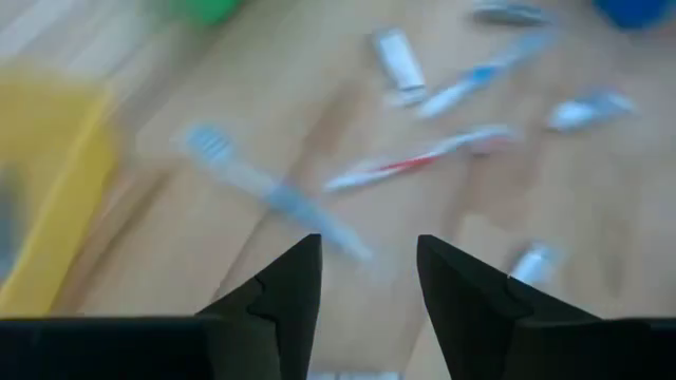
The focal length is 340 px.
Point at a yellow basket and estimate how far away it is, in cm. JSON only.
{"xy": [57, 141], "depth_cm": 24.2}
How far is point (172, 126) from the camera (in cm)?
26.2
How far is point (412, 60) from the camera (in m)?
0.316
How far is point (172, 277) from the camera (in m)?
0.229
